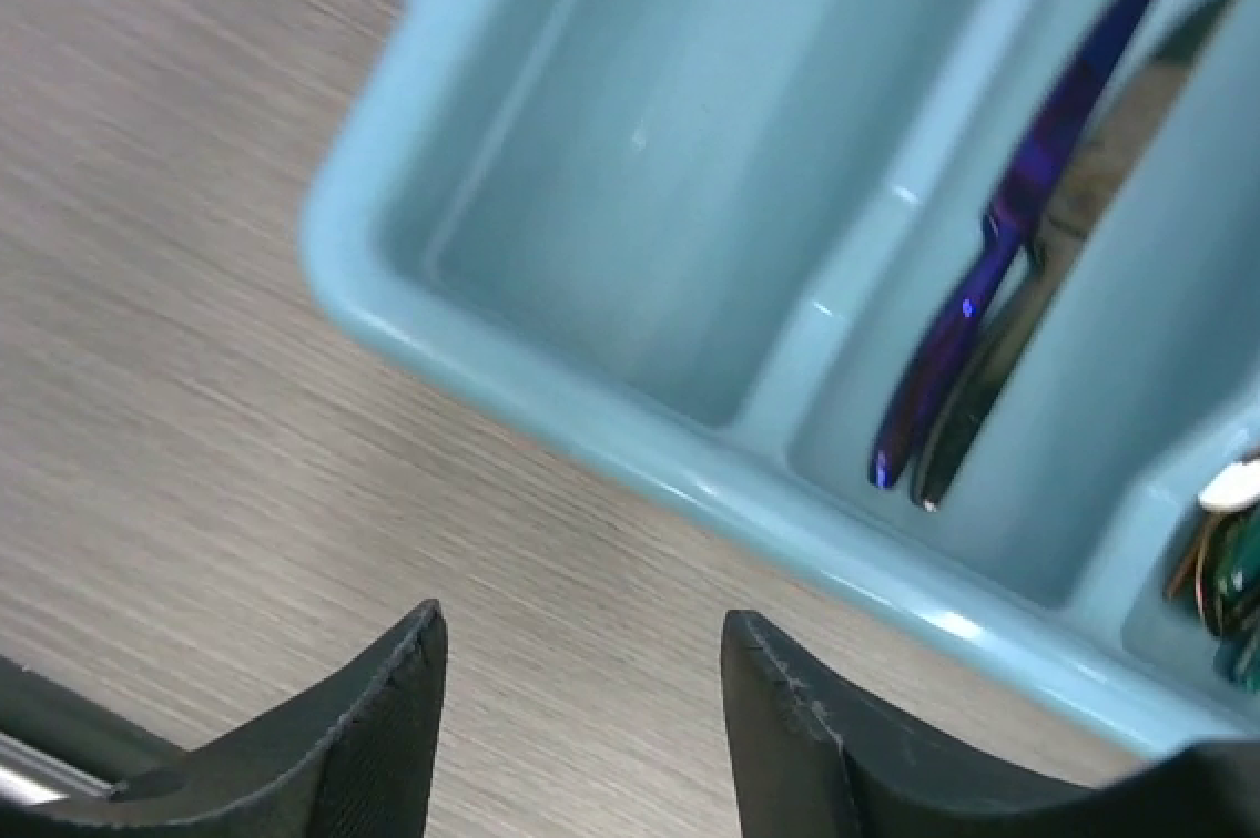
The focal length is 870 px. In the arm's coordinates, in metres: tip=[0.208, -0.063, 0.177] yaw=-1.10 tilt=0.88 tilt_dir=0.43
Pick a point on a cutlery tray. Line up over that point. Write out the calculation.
Cutlery tray: pixel (659, 222)
Where the gripper would land: (569, 575)
Offset right in the image: about 0.031 m
Offset up in the image: about 0.125 m
Image right, in the arm's axes = (cos(yaw), sin(yaw)) = (cos(-1.10), sin(-1.10)) = (0.454, -0.891)
Image up, in the arm's axes = (-sin(yaw), cos(yaw)) = (0.891, 0.454)
Move = offset right * image right + offset up * image up = 0.031 * (0.454, -0.891) + 0.125 * (0.891, 0.454) = (0.125, 0.029) m
Target = tip + move = (0.208, -0.063) + (0.125, 0.029) = (0.333, -0.034) m
Distance to move = sqrt(0.125^2 + 0.029^2) = 0.128 m
Lined up to begin with (within 0.02 m)? 0.128 >= 0.02, so no
